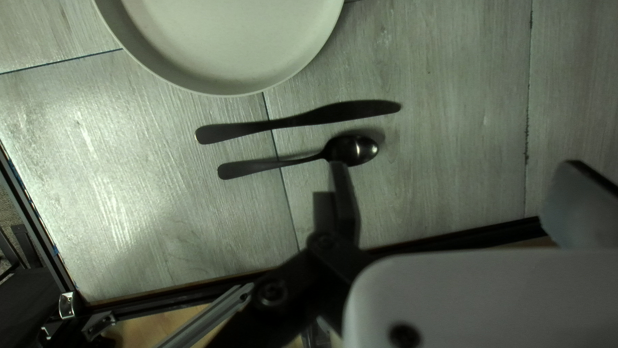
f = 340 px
Question: The spot at pixel [202, 176] — depth, in centimetres? Number only.
Answer: 43.0

Question: Find how much deeper the spot at pixel [493, 237] is than the spot at pixel [350, 207] in this image. Answer in centimetres. Number only.
Answer: 34.3

Question: What is the depth value of the spot at pixel [551, 326], in centimetres? Number only.
Answer: 6.6

Question: Depth to the spot at pixel [291, 192], please. Answer in centimetres. Number only.
Answer: 44.3

Question: What distance separates the spot at pixel [117, 68] from the camera, in centimetres? Number only.
Answer: 38.1

Question: Camera-to-spot at pixel [498, 327] range, in centimetres? Number only.
Answer: 6.7

